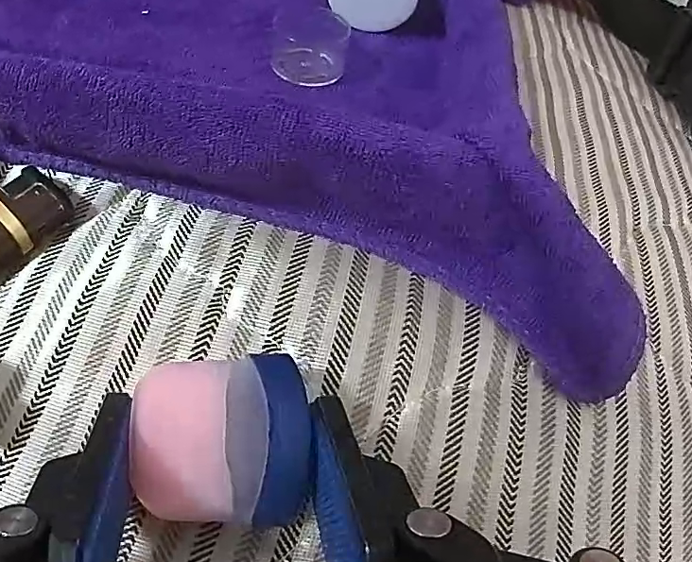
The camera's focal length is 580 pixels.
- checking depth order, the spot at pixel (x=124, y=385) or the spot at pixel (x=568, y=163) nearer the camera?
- The spot at pixel (x=124, y=385).
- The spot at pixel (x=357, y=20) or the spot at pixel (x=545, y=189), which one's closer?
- The spot at pixel (x=545, y=189).
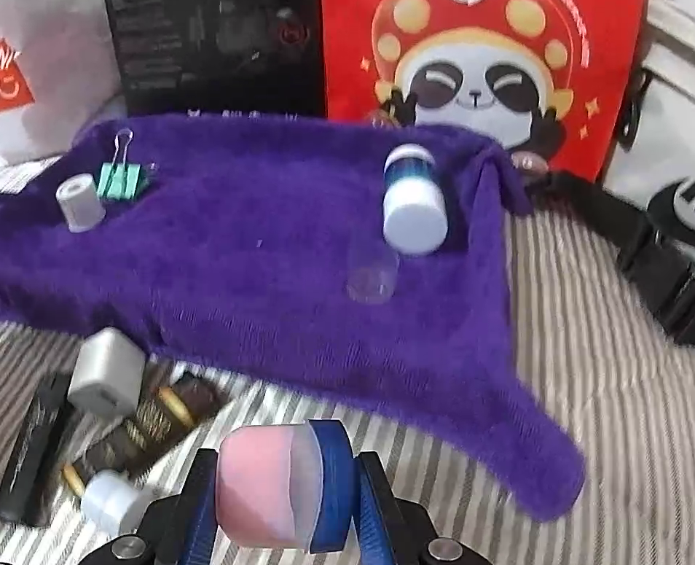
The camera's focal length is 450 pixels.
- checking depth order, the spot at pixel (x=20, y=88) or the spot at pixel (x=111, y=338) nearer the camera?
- The spot at pixel (x=111, y=338).
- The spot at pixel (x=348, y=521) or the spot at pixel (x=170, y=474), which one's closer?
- The spot at pixel (x=348, y=521).
